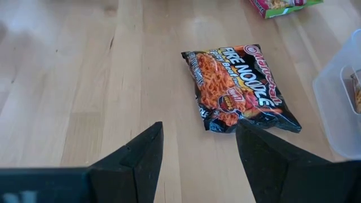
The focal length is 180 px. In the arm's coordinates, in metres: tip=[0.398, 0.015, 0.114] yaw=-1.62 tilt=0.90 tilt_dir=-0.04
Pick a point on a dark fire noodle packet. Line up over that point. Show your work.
Dark fire noodle packet: pixel (240, 87)
Going straight down, the gripper lands at: (190, 169)
Error right in the picture ~ 0.060 m
Error up in the picture ~ 0.086 m
Picture right, in the arm's axes = (cos(yaw), sin(yaw)) = (cos(-1.62), sin(-1.62)) = (-0.049, -0.999)
Picture up, in the arm's axes = (-sin(yaw), cos(yaw)) = (0.999, -0.049)
Move = error right * picture right + error up * picture up = 0.060 * (-0.049, -0.999) + 0.086 * (0.999, -0.049) = (0.083, -0.064) m
New position = tip + move = (0.398, 0.015) + (0.083, -0.064) = (0.481, -0.049) m
Length of the move = sqrt(0.083**2 + (-0.064)**2) = 0.105 m
Lined up already (within 0.02 m)? 0.105 >= 0.02, so no
